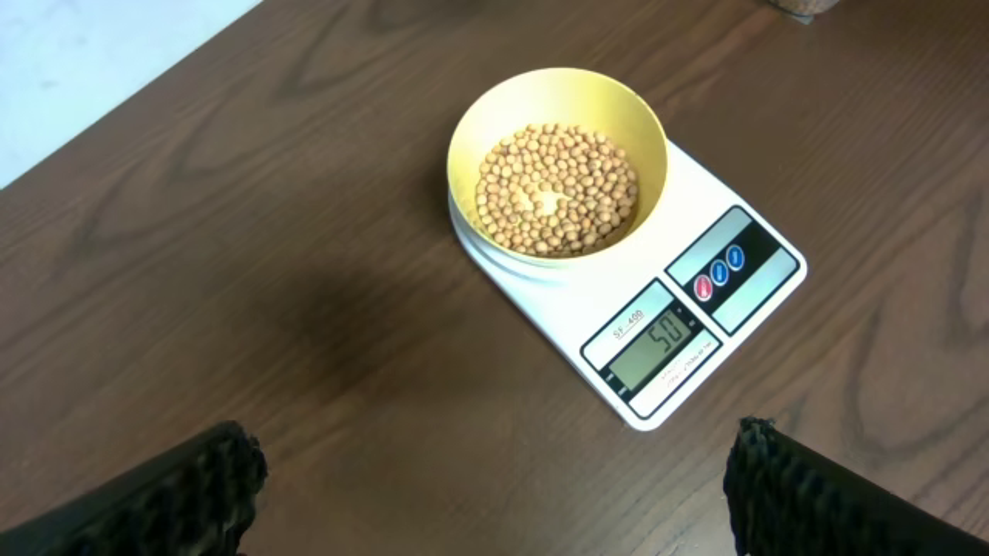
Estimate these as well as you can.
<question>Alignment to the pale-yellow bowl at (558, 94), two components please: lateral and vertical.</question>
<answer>Right: 37 millimeters and up: 38 millimeters.</answer>
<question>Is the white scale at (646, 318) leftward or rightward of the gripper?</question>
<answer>Right.</answer>
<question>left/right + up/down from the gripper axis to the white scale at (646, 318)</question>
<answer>Right: 89 millimeters and down: 82 millimeters.</answer>
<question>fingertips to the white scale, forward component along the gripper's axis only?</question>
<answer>Roughly 189 millimeters.</answer>
